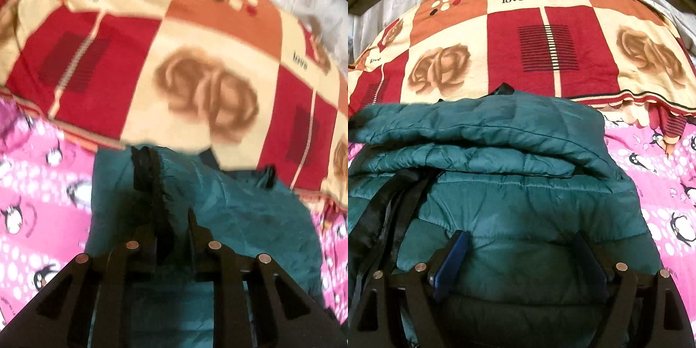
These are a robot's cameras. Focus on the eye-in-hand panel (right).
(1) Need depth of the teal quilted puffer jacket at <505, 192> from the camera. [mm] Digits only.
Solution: 136
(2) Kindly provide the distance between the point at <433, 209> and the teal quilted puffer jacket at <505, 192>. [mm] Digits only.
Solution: 62
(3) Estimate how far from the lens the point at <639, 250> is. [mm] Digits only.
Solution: 86
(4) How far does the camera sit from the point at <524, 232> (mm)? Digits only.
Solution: 105
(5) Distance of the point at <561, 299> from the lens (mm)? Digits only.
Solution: 68
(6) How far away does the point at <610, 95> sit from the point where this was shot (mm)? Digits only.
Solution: 276
